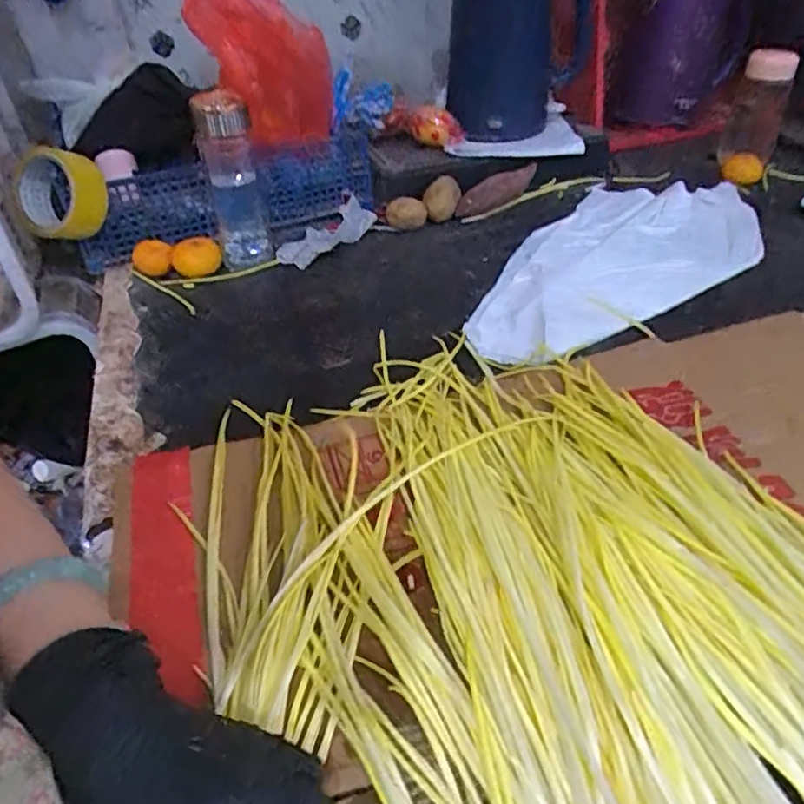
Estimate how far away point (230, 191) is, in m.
0.74
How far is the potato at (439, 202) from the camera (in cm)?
84.6
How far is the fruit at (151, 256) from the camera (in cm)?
77.8
